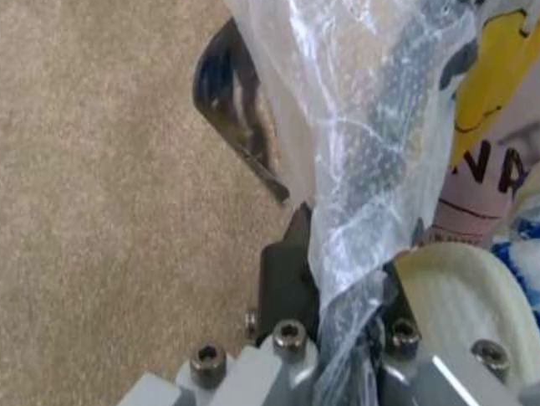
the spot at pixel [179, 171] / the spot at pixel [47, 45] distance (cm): 20.1
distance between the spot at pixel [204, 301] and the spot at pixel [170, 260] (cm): 4.5
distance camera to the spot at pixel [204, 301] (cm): 37.5
